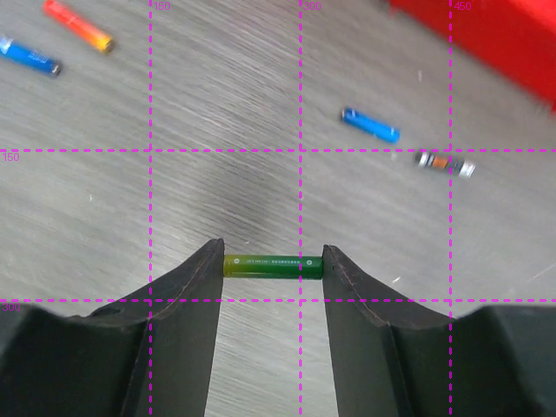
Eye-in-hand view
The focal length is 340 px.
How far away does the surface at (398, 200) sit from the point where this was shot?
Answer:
Around 0.249 m.
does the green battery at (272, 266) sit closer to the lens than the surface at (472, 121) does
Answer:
yep
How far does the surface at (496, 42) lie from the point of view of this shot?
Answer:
About 0.225 m.
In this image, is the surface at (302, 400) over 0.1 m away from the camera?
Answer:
yep
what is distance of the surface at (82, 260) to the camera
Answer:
It's roughly 0.219 m from the lens.
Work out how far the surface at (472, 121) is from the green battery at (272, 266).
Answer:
They're about 0.209 m apart.
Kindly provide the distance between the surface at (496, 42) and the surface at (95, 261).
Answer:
Approximately 0.303 m.
